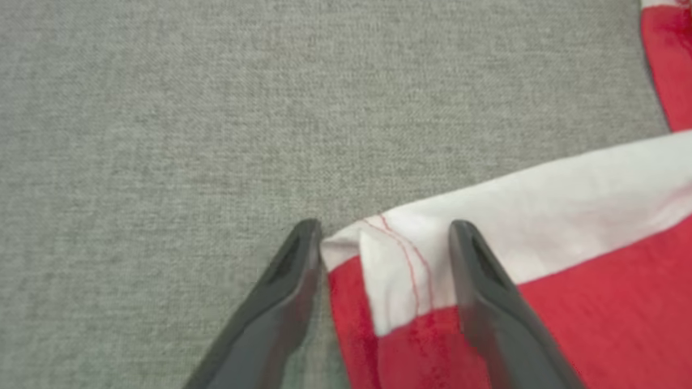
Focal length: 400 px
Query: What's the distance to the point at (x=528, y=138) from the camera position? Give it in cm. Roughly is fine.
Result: 11 cm.
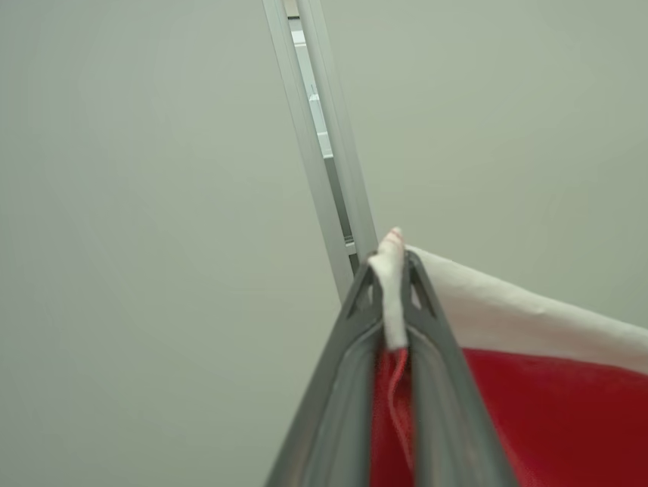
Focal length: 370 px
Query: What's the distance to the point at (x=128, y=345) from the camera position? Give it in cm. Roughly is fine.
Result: 52 cm.
